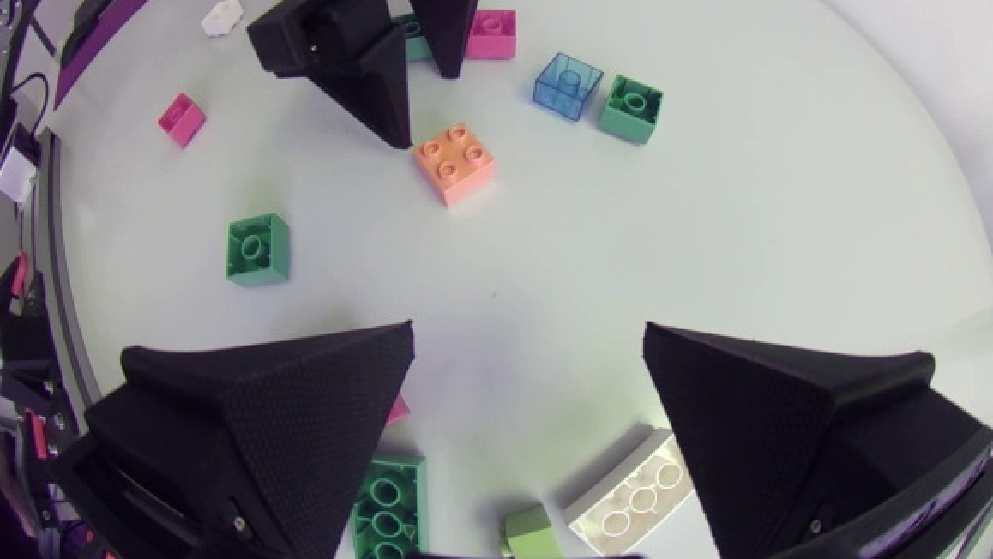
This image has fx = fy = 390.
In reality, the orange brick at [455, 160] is 3 centimeters wide.
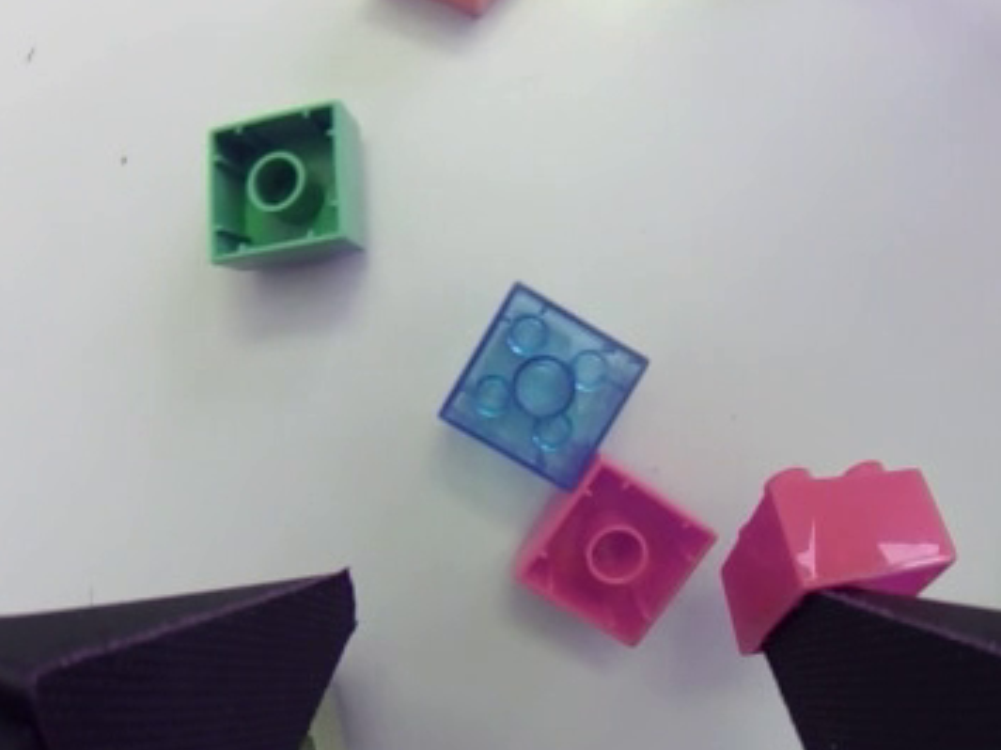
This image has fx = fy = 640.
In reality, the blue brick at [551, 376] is 3 centimeters wide.
